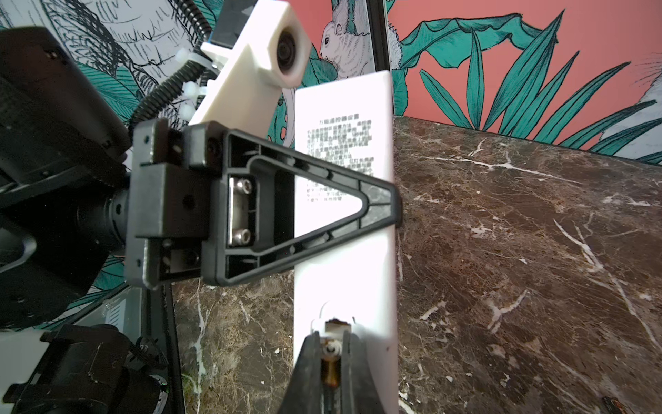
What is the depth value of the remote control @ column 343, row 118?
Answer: 11.0 centimetres
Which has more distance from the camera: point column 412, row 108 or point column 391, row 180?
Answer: point column 412, row 108
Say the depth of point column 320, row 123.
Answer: 11.4 centimetres
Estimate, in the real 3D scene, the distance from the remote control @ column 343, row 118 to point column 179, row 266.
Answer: 9.6 centimetres
